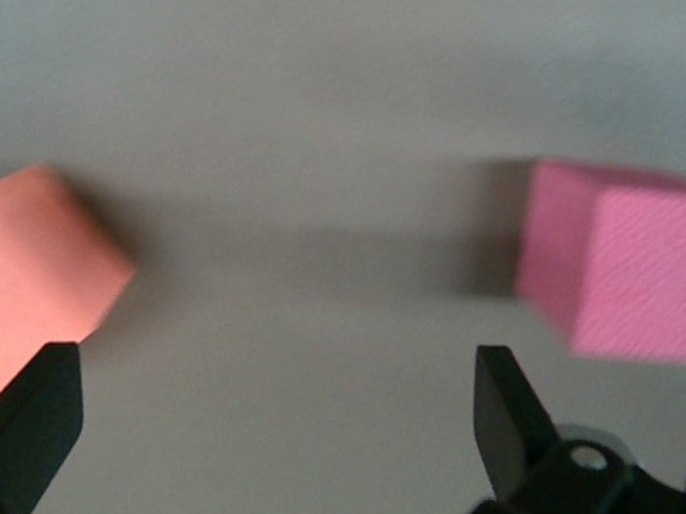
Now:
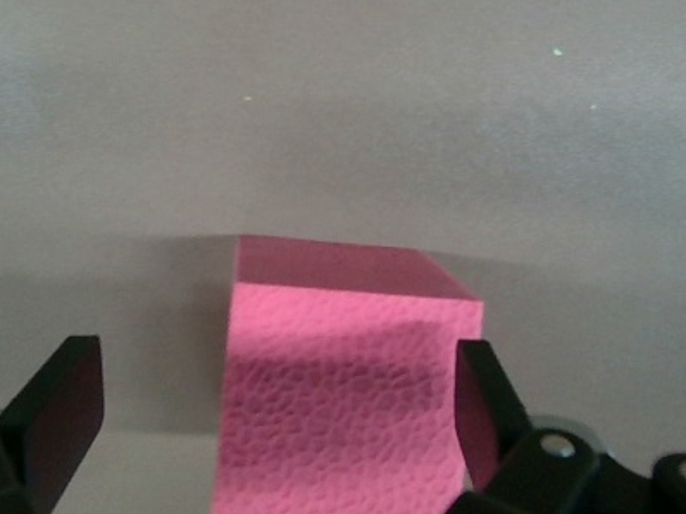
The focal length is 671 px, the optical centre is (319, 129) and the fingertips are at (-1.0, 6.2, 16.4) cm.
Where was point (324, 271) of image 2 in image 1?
[636, 182]
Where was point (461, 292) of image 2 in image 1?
out of view
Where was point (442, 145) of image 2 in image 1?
out of view
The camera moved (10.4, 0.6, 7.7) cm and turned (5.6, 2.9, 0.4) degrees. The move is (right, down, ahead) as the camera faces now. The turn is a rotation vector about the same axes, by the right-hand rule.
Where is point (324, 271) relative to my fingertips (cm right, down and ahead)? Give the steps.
Match in image 1: (636, 182)
Lens distortion: small
With the camera's turn undone = (636, 182) rotated by (-5.6, -2.9, -0.4) degrees = (600, 245)
Parallax in x = 600 − 324 = 276 px
Pixels from centre = 600 − 319 = 281 px
Depth = (focal length × move right − pixels from centre × move ahead) / parallax = (671 × 10.4 − 281 × 7.7) / 276 = (6978.4 − 2163.7) / 276 = 4814.7 / 276 = 17.4 cm
Right of the camera = (x − centre x) × depth / focal length = (324 − 319) × 17.4 / 671 = 0.1 cm
Down from the camera = (y − centre y) × depth / focal length = (271 − 129) × 17.4 / 671 = 3.7 cm
Offset = (right, down, depth) − fingertips = (0.1, 3.7, 17.4) − (-1.0, 6.2, 16.4) = (1.1, -2.5, 1.0) cm
Between the fingers? no
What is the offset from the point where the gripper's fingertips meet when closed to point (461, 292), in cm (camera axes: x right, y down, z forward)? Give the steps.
Match in image 1: out of view, so can't triangulate
Estimated depth ≈ 16.4 cm
Right of the camera = (x − centre x) × depth / focal length = (461 − 319) × 16.4 / 671 = 3.5 cm
Down from the camera = (y − centre y) × depth / focal length = (292 − 129) × 16.4 / 671 = 4.0 cm
Offset = (right, down, depth) − fingertips = (3.5, 4.0, 16.4) − (-1.0, 6.2, 16.4) = (4.5, -2.2, 0.0) cm
Between the fingers? no
